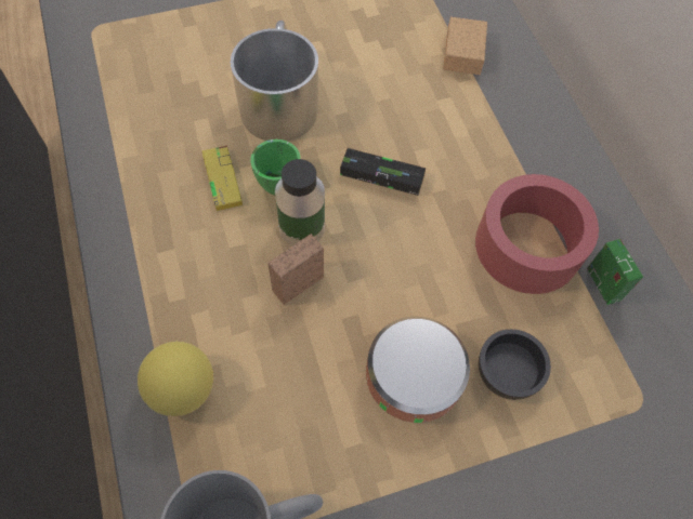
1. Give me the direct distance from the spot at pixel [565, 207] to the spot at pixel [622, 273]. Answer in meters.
0.08
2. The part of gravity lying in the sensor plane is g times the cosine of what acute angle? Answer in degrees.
62
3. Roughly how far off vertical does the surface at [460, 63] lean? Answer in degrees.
1
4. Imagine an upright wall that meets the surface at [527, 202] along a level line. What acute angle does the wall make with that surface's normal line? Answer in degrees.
90
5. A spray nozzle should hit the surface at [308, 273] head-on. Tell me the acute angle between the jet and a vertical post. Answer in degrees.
90
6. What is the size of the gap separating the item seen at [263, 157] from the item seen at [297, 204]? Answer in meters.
0.01
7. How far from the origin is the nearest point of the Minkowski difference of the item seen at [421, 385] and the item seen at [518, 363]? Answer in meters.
0.01
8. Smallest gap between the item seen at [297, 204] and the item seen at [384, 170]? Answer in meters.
0.05
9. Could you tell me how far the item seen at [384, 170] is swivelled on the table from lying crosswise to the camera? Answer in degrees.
17
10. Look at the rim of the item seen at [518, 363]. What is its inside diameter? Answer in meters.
0.05
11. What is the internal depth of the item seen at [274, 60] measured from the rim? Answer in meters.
0.07
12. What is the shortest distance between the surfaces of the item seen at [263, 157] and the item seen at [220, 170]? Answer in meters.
0.02
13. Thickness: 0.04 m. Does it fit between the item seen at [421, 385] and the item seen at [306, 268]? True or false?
True
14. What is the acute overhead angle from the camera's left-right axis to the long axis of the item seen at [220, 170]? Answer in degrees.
73
